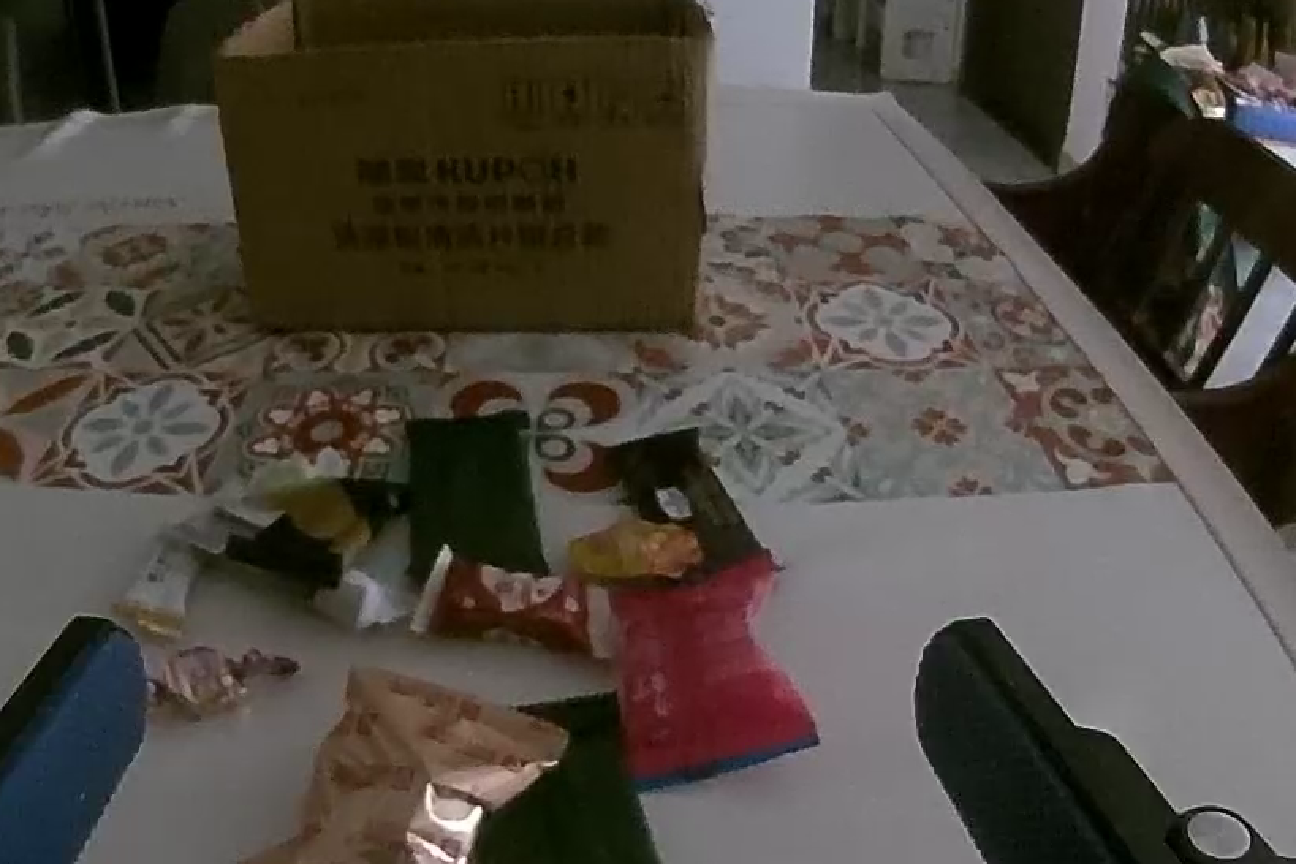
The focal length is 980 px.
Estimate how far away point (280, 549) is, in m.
0.31
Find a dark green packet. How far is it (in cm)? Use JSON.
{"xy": [573, 847], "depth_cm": 23.3}
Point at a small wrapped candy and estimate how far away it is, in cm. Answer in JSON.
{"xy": [201, 679], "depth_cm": 27.9}
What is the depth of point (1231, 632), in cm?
28.4
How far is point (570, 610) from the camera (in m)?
0.30
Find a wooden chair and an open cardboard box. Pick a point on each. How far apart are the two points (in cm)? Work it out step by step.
Wooden chair: pixel (1230, 279), depth ~ 59.4 cm
Open cardboard box: pixel (461, 168), depth ~ 44.0 cm
Gap in the image plane ~ 55.4 cm
Depth gap = 59.4 - 44.0 = 15.4 cm
Straight-line distance = sqrt(gap in the image plane**2 + depth gap**2) = sqrt(55.4**2 + 15.4**2) = 57.5 cm
